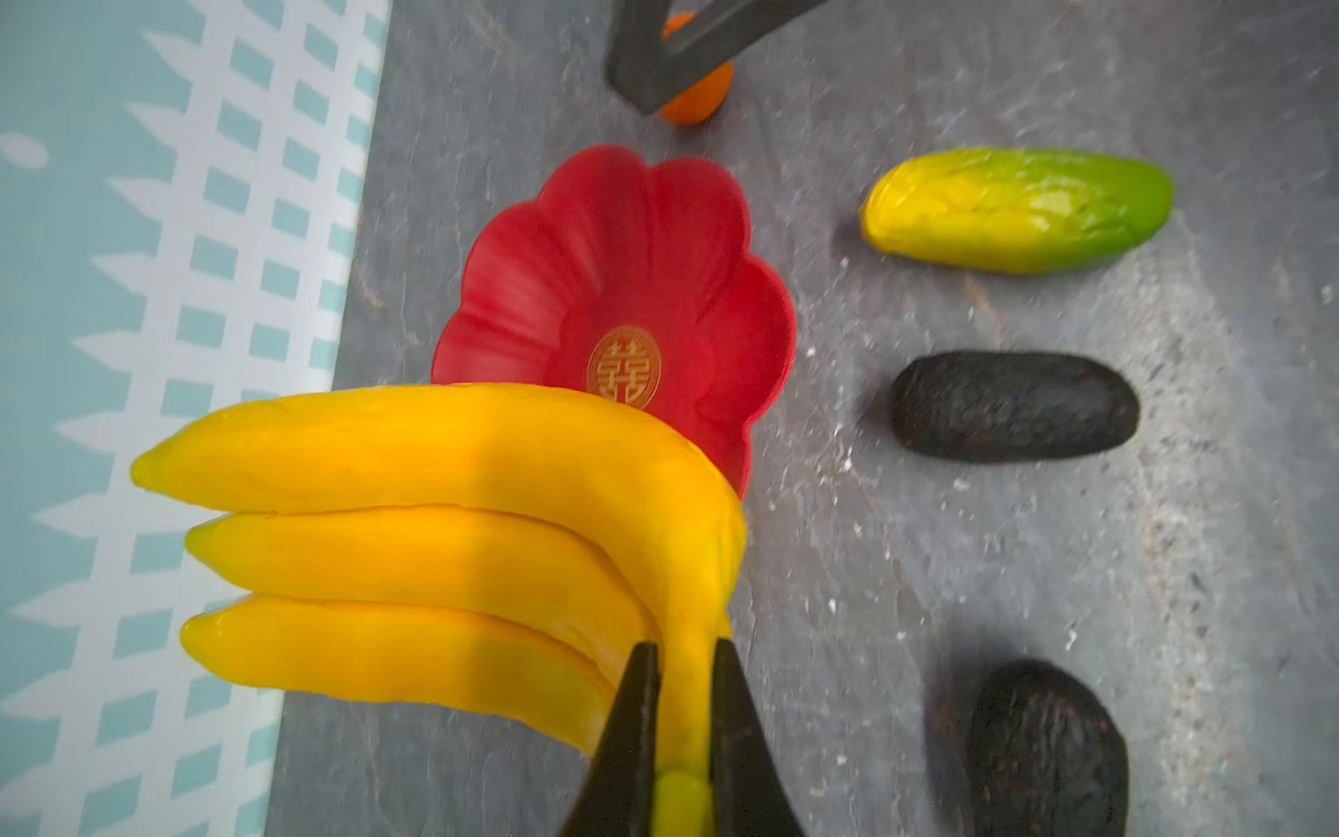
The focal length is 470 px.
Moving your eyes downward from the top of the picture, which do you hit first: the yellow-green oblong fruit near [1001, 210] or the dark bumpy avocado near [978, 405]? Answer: the yellow-green oblong fruit
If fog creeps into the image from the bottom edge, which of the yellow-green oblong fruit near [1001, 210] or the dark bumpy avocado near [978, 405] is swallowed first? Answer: the dark bumpy avocado
